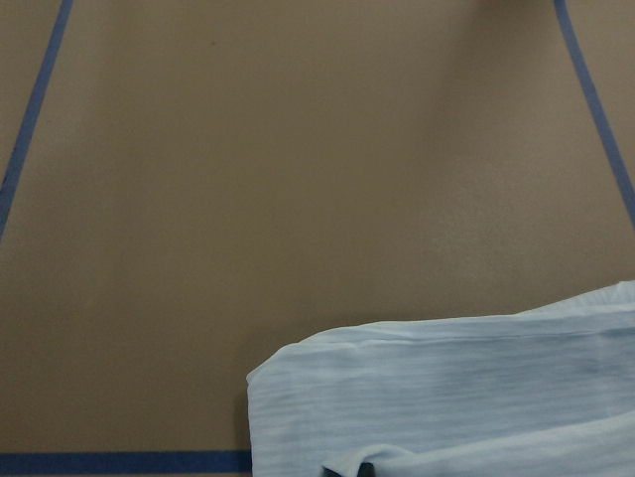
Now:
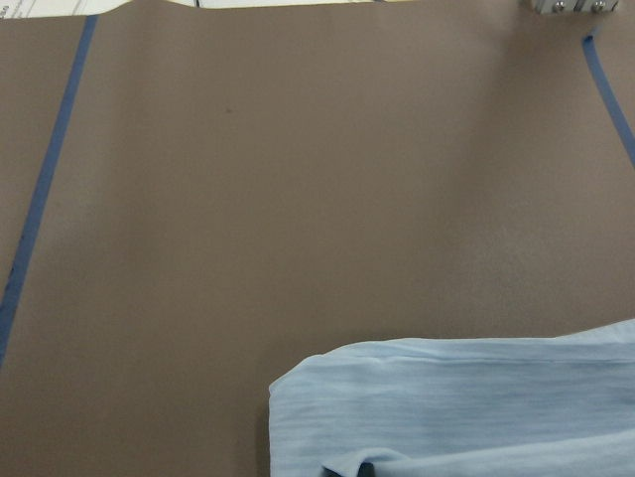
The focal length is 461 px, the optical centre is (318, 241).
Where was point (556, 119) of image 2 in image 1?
[515, 43]
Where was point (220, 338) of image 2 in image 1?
[187, 215]
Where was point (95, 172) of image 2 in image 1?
[76, 66]
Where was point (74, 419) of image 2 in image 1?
[50, 277]
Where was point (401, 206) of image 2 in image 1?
[363, 111]
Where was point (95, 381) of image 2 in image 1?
[70, 246]
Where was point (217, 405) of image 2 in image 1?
[181, 271]
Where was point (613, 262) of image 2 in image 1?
[550, 169]
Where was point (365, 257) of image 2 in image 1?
[325, 154]
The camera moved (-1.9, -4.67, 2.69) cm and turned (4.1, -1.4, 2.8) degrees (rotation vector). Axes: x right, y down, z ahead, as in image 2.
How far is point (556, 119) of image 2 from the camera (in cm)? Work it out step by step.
In image 1: (515, 43)
Lens distortion: small
Without the rotation = (515, 43) rotated by (-4.1, 1.4, -2.8) degrees = (514, 70)
Parallax in y = 70 - 119 = -49 px
Pixels from centre = 70 - 241 = -171 px
Depth = (focal length * move down - pixels from centre * move ahead) / parallax = (461 * (-4.67) - (-171) * 2.69) / (-49) = (-2152.87 - (-459.99)) / (-49) = -1692.88 / (-49) = 34.5 cm
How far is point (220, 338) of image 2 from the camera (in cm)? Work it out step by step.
In image 1: (187, 215)
Lens distortion: small
Without the rotation = (187, 215) rotated by (-4.1, 1.4, -2.8) degrees = (199, 254)
Parallax in y = 254 - 338 = -84 px
Pixels from centre = 254 - 241 = 13 px
Depth = (focal length * move down - pixels from centre * move ahead) / parallax = (461 * (-4.67) - 13 * 2.69) / (-84) = (-2152.87 - 34.97) / (-84) = -2187.84 / (-84) = 26.0 cm
